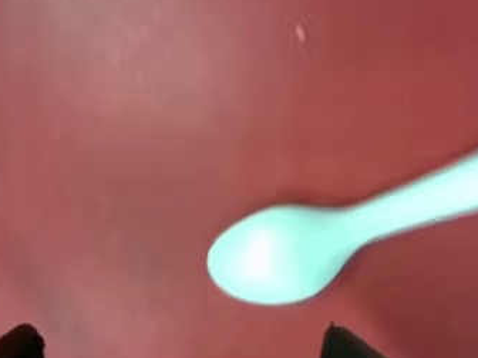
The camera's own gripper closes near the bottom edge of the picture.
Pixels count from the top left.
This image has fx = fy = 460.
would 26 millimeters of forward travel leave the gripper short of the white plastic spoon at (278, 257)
yes
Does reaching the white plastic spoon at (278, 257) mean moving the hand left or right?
right
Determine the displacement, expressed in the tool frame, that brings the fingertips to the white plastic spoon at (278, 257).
right: 33 millimeters, down: 21 millimeters, forward: 62 millimeters
